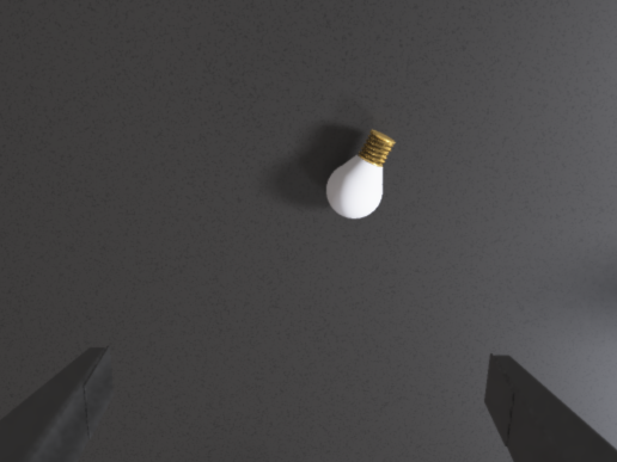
The camera is separated from point x=200, y=330 by 14 inches.
Looking through the camera, the bulb seen at x=360, y=179 is about 12 inches away.
In this image, the depth of point x=57, y=178 is roughly 13 inches.
The direct distance between the bulb seen at x=360, y=179 and point x=200, y=330 works out to 5 inches.
From the viewpoint of this photo, point x=312, y=42 is 12 inches away.
